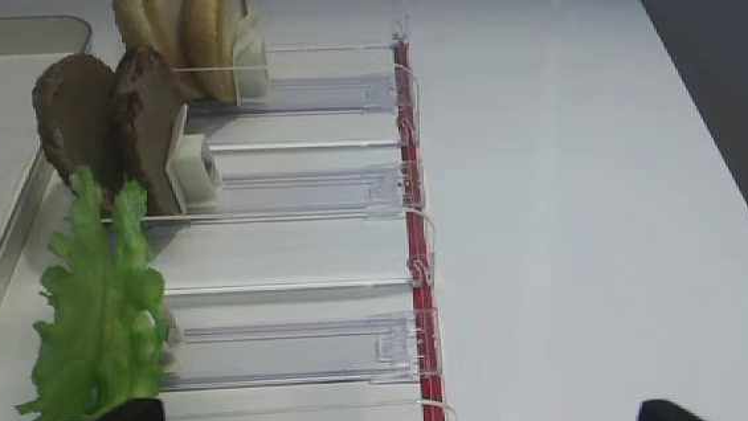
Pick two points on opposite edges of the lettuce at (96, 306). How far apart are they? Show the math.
Real size ≈ 4.9 cm
Edges: (44, 297), (170, 321)
Size in pixels = √((170 − 44)² + (321 − 297)²) = 128 px
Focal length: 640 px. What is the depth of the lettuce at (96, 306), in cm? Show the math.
Depth = focal length × real size ÷ size in pixels = 640 × 4.9 ÷ 128 = 24.5 cm
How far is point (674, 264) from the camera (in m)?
0.371
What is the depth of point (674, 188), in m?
0.408
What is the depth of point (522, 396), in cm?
31.8
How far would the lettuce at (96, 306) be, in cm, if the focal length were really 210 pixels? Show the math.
Depth = focal length × real size ÷ size in pixels = 210 × 4.9 ÷ 128 = 8.0 cm
